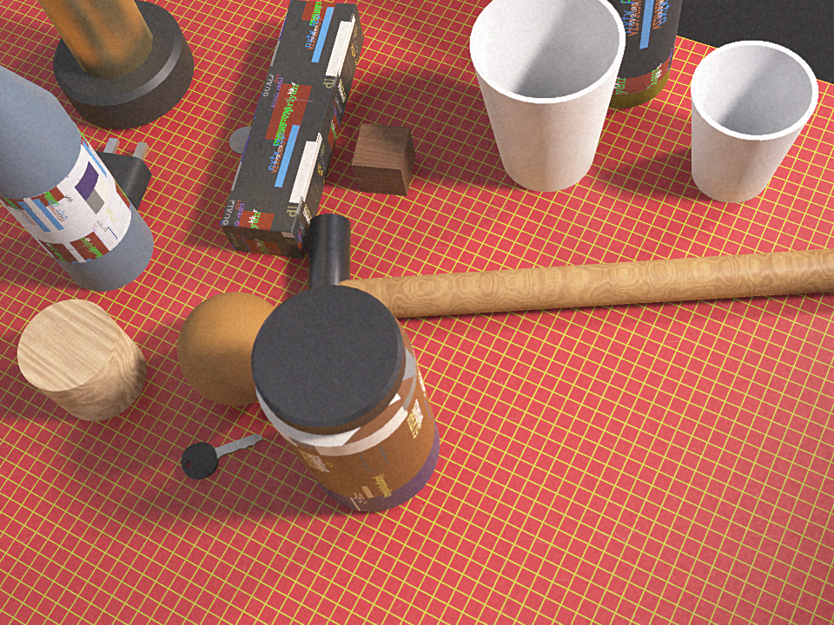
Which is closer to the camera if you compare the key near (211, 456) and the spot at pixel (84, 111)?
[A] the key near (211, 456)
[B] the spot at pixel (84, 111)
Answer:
A
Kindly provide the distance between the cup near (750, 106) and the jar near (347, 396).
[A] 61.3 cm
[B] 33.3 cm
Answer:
B
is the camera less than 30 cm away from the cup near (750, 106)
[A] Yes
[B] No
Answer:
B
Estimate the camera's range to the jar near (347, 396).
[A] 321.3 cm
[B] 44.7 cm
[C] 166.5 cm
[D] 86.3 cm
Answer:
B
